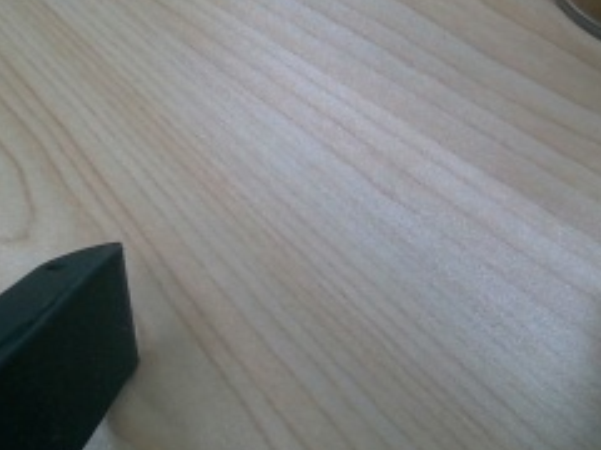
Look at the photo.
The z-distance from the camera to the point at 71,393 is 69 mm.
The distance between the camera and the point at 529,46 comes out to 136 mm.
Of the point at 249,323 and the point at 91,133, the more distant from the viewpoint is the point at 91,133.
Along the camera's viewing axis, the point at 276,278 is 110 mm out.
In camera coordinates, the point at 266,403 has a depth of 99 mm.
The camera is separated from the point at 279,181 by 120 mm.
